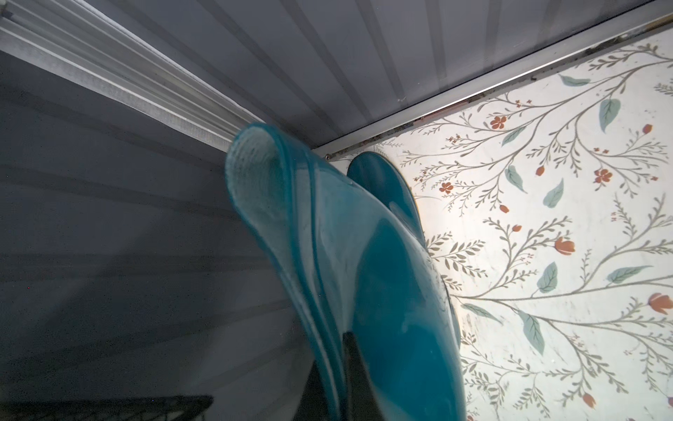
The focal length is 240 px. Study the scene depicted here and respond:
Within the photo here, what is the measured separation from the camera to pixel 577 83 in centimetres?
25.4

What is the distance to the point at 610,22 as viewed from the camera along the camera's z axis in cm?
25.7

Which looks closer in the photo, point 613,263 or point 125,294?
point 125,294

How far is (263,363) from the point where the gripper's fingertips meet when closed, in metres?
0.263

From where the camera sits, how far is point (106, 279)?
0.627 ft

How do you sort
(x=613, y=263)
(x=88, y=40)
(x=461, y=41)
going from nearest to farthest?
(x=88, y=40)
(x=613, y=263)
(x=461, y=41)

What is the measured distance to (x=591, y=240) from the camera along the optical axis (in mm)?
231

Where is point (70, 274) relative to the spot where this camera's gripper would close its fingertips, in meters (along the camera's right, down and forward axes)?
(-0.198, -0.005, 0.079)

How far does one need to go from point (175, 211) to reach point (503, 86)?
410 mm

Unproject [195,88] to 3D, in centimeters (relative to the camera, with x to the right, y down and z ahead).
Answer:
(-16.0, -12.9, 26.8)

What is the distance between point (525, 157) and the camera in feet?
0.873

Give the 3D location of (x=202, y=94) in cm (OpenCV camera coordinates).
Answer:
(-15.7, -12.6, 27.6)

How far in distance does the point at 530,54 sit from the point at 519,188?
173 millimetres

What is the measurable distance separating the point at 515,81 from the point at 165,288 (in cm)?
44.6

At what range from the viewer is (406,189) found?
30.4 cm

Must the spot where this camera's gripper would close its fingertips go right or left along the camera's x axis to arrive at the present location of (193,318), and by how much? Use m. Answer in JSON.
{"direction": "left", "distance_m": 0.146}

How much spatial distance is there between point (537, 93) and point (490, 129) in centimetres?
5.6

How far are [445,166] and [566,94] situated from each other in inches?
5.40

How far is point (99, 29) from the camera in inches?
7.84

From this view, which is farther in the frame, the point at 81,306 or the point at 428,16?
the point at 428,16

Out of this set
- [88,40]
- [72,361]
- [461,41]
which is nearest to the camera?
[72,361]

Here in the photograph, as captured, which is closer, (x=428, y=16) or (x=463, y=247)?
(x=428, y=16)

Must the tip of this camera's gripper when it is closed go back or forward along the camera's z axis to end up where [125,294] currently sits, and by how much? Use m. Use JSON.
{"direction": "forward", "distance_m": 0.104}

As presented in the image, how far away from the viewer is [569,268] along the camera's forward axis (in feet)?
0.772

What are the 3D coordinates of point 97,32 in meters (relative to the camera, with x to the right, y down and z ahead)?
(-0.202, -0.140, 0.199)

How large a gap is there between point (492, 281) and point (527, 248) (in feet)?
0.157

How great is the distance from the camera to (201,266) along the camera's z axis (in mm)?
260
